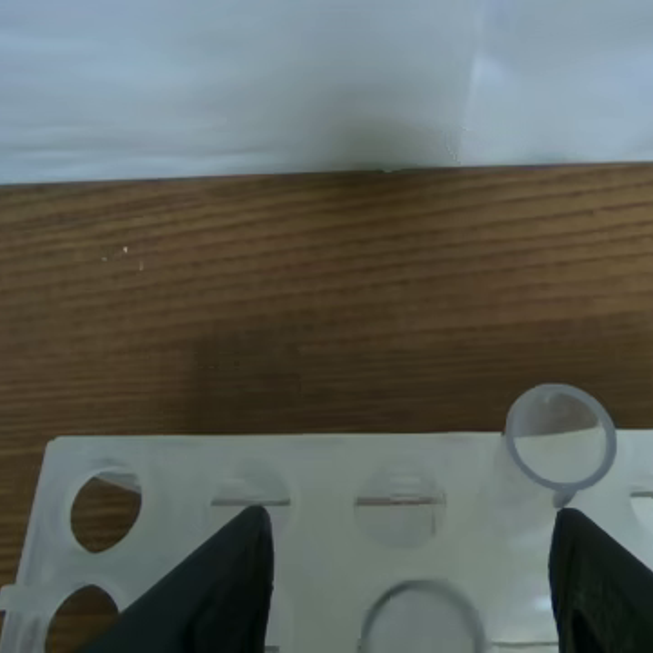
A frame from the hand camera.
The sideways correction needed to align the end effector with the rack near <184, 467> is 0.049 m left.
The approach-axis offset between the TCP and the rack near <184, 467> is 0.027 m.
